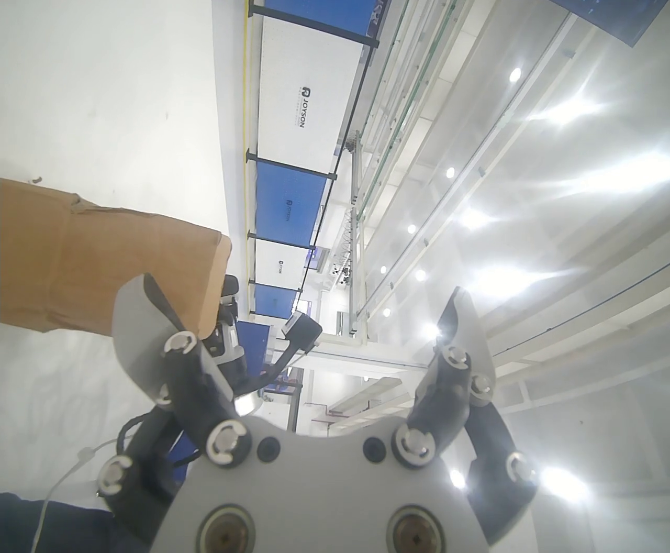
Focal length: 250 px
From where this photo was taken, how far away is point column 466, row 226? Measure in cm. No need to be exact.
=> 492
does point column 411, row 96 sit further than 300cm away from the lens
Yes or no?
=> yes
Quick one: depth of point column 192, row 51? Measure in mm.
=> 342
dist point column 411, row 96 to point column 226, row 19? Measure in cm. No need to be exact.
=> 431
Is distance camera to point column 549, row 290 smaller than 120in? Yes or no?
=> no
